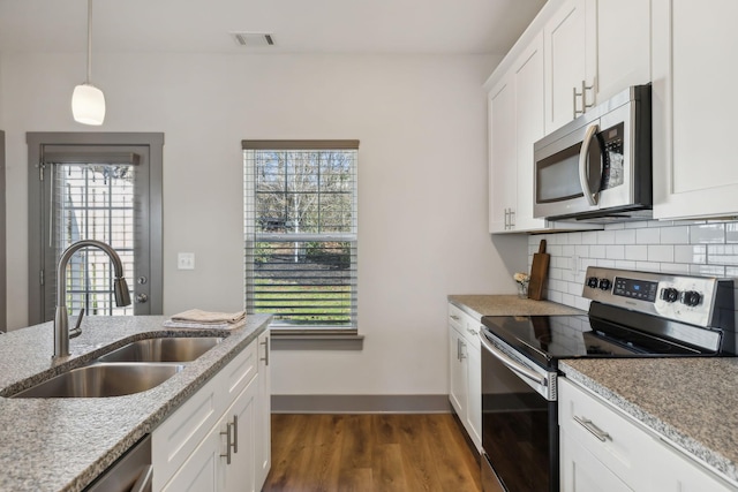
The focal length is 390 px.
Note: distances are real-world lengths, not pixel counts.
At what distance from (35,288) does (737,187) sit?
398cm

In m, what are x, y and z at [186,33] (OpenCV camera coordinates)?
(-1.25, -1.46, 2.66)

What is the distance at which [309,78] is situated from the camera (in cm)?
292

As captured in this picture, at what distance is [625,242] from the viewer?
1910 mm

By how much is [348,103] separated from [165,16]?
1.29 metres

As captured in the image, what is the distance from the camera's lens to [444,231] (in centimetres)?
294

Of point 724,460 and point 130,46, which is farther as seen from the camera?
point 130,46

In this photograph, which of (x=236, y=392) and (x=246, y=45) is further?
(x=246, y=45)

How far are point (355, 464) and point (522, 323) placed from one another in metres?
1.26

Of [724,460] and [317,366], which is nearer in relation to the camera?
[724,460]

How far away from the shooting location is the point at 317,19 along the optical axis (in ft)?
8.11

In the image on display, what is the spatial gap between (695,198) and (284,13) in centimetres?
236

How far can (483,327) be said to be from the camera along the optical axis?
1987 millimetres

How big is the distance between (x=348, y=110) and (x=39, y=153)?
2340 mm

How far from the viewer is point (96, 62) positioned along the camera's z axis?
293cm

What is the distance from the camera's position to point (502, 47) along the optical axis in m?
2.85

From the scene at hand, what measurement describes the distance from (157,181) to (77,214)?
25.6 inches

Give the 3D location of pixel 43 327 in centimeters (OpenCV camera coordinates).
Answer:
(-151, 38, 179)

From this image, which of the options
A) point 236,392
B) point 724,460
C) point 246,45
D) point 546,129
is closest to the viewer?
point 724,460

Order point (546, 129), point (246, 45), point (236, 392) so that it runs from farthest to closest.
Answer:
point (246, 45)
point (546, 129)
point (236, 392)

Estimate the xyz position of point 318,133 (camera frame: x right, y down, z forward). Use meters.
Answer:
(-0.38, -0.85, 2.92)

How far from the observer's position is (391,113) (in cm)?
292

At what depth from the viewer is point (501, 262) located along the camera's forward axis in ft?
9.66
